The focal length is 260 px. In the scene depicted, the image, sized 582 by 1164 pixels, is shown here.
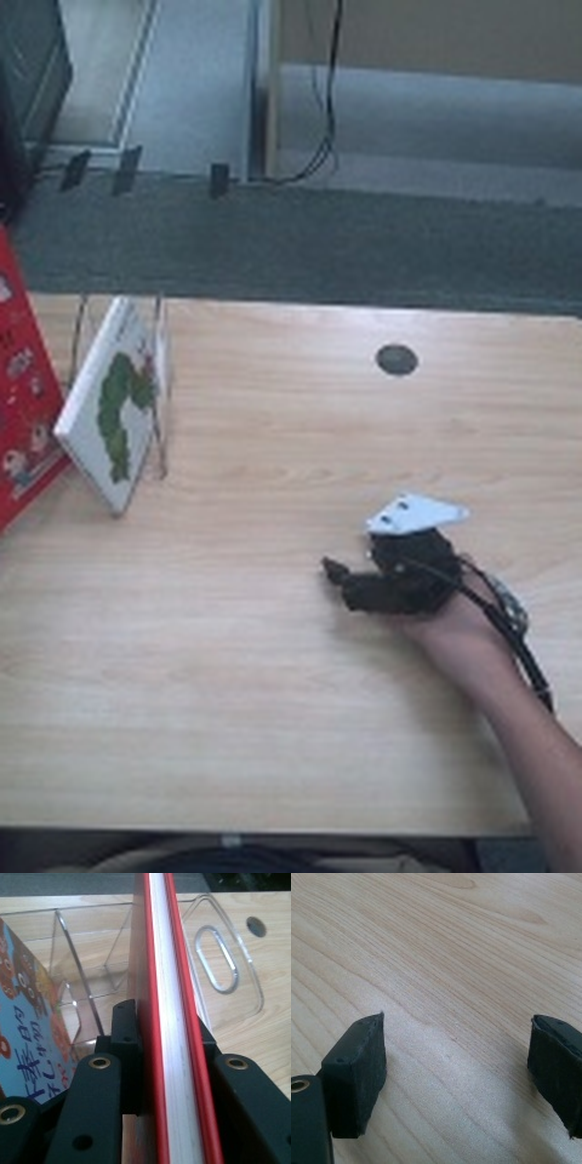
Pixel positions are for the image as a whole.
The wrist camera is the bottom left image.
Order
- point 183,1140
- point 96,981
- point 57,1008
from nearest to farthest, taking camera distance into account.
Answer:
point 183,1140 < point 57,1008 < point 96,981

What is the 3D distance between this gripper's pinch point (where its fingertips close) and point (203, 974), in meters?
0.224

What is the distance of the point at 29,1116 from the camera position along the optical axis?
5.6 cm

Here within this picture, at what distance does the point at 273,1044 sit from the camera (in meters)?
0.449

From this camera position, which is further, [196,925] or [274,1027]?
[274,1027]

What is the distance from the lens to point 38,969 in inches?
10.49

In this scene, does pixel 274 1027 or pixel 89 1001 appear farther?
pixel 274 1027

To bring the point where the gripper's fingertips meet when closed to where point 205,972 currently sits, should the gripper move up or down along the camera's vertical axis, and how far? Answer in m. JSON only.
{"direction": "up", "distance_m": 0.056}

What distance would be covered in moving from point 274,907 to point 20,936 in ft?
1.800

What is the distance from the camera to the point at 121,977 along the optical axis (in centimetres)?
37.8

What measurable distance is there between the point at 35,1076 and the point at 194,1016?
4.83 inches

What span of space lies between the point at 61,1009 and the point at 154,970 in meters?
0.264

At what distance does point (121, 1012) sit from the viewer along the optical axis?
105 mm

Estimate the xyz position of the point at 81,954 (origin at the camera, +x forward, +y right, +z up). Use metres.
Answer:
(0.367, -0.091, 0.090)

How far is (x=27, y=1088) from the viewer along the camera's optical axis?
0.141 metres

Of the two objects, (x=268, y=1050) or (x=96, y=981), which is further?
(x=268, y=1050)

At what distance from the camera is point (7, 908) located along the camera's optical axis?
34.9 cm

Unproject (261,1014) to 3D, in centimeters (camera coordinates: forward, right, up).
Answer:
(46.1, 19.5, 0.7)

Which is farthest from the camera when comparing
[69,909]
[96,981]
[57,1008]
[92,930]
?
[96,981]

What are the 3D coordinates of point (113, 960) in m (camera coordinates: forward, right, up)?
(0.383, -0.047, 0.084)

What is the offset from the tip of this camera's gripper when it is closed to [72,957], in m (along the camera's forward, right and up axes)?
(0.105, -0.063, 0.053)

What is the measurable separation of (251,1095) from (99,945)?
1.169 feet

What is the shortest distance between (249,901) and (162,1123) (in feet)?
1.971

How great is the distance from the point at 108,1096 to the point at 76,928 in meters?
0.242

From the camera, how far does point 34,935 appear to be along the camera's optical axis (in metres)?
0.248

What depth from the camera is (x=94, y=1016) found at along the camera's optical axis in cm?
20.7

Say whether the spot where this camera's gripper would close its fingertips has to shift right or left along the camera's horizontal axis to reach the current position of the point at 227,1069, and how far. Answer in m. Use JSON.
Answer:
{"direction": "right", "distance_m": 0.021}
